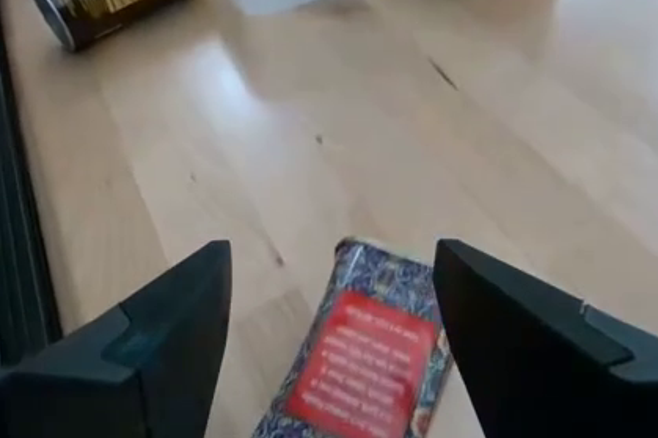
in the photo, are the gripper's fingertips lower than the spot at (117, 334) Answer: No
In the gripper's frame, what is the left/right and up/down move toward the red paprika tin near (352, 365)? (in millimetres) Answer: 5 millimetres right, 34 millimetres down
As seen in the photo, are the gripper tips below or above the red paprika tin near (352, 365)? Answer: Above
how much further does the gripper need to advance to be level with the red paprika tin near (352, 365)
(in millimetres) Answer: About 9 millimetres
